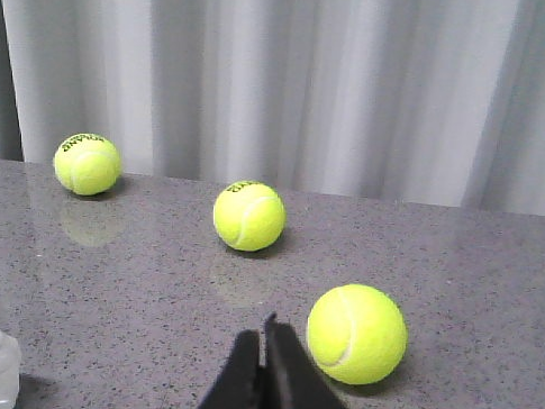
Q1. Tell me the distance from the camera to the ball located at <355, 325>.
A1. Somewhere near 35.4 cm.

Q2. Looking at the picture, what's the actual width of the ball located at <355, 325>?
A2. The ball located at <355, 325>: about 6.6 cm.

